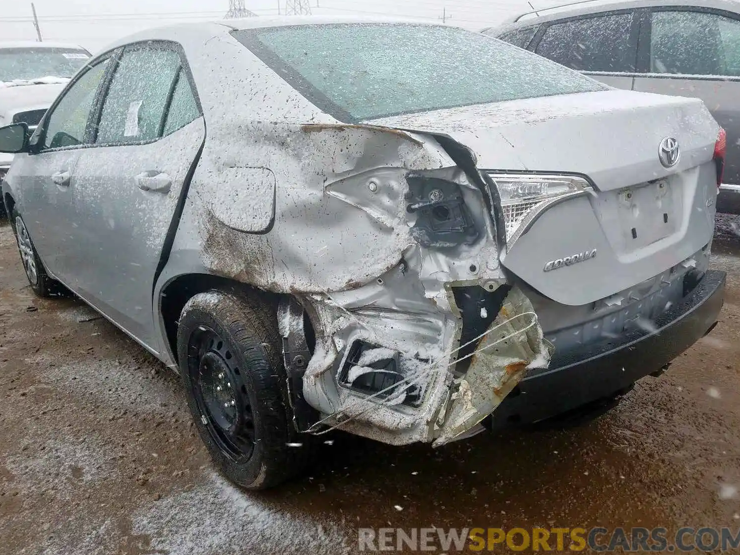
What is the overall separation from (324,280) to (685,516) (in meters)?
1.40

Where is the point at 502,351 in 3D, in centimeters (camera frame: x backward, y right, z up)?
(-158, 33, -19)

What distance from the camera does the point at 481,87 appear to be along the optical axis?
7.18ft

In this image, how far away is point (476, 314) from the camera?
159 cm

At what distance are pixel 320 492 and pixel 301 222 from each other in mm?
1033

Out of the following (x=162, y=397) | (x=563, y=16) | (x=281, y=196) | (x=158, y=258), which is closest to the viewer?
(x=281, y=196)

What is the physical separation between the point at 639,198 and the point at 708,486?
1.07 m

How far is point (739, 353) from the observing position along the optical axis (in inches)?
125

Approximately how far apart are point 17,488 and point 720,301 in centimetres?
267

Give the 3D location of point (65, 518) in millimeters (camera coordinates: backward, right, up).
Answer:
(-2212, -1071, -847)

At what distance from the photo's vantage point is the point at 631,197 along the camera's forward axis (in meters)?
1.82

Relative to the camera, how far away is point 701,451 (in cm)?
237

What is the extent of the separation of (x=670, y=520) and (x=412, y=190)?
4.54 feet

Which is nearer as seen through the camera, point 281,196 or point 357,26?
point 281,196

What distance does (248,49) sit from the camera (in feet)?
7.05

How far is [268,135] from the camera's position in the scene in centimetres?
187

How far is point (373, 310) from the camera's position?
1727 millimetres

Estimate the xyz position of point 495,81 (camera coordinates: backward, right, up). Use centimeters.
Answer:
(-228, 46, 71)

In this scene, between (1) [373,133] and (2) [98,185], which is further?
(2) [98,185]

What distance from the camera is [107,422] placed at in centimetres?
285

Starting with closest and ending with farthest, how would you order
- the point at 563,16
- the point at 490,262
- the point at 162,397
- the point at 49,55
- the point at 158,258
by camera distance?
the point at 490,262 < the point at 158,258 < the point at 162,397 < the point at 563,16 < the point at 49,55

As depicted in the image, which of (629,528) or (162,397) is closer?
(629,528)

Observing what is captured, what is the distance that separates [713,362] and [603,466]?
117cm
